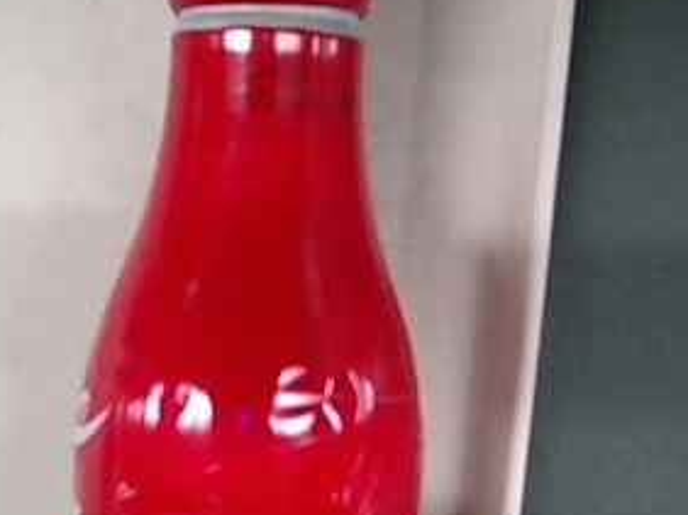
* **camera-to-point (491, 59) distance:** 17.1 cm
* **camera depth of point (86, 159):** 16.9 cm
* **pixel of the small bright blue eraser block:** Not found
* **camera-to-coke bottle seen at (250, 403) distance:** 11.0 cm
